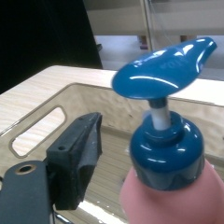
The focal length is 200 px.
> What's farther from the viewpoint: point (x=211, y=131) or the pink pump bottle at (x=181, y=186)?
point (x=211, y=131)
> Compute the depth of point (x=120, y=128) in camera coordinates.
31.7 cm
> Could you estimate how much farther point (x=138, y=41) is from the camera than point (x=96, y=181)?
230.7 cm
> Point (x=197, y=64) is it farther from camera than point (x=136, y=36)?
nope
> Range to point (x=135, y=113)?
28.0 cm
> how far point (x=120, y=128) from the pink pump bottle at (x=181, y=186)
22.6 cm
